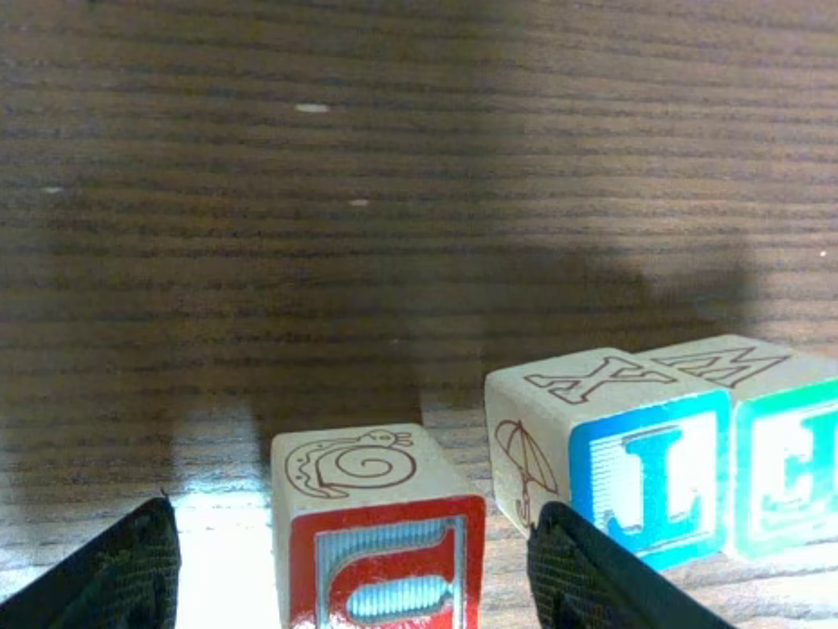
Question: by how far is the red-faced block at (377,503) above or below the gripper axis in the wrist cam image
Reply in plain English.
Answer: 0.6 inches up.

